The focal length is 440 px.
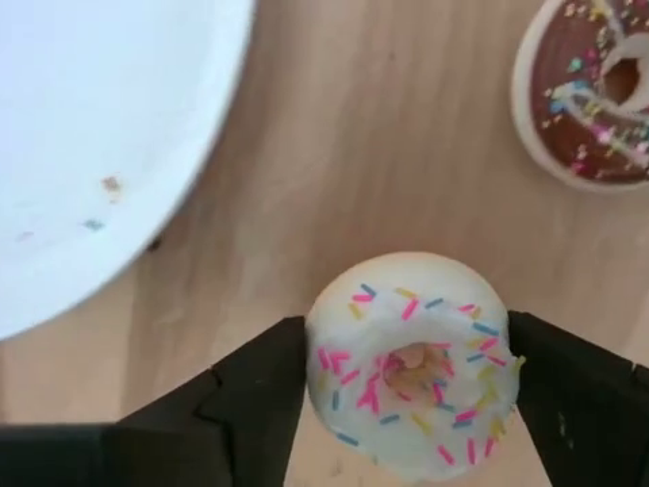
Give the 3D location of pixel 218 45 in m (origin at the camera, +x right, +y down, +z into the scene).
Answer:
(-0.022, -0.041, 0.093)

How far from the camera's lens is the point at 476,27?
0.342ft

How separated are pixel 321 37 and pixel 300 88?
0.043ft

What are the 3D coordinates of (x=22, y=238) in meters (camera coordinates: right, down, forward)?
(-0.076, -0.001, 0.117)

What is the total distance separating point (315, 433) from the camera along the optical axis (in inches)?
5.47

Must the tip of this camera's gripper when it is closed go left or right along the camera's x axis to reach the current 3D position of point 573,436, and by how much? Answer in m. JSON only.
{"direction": "right", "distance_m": 0.025}

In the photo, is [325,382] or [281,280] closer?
[325,382]

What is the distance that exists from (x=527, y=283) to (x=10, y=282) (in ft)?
0.45

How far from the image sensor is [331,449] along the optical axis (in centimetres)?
14.0

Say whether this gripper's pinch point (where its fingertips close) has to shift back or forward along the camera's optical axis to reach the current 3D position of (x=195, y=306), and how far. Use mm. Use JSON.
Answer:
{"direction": "forward", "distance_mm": 23}

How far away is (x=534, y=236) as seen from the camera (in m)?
0.12

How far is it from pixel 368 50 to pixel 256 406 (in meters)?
0.09

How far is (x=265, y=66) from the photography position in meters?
0.11

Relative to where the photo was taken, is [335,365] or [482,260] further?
[482,260]

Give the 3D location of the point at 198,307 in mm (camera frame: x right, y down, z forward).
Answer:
(-37, 19, 131)

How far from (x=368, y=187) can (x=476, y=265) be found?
0.04m

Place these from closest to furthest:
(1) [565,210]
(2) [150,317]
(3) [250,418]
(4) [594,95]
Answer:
(3) [250,418]
(4) [594,95]
(1) [565,210]
(2) [150,317]

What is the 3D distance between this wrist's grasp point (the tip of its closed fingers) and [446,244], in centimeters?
2.7

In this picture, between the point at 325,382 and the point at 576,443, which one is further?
the point at 325,382

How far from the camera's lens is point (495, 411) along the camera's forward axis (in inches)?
3.64

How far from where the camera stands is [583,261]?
11.6cm

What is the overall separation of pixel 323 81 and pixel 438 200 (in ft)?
0.14

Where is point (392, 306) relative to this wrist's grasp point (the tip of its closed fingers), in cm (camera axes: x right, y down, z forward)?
(-0.5, -0.7, -1.6)

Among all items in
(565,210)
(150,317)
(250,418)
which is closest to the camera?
(250,418)

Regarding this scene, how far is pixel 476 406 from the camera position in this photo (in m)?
0.09

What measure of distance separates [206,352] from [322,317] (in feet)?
0.17

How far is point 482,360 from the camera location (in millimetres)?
92
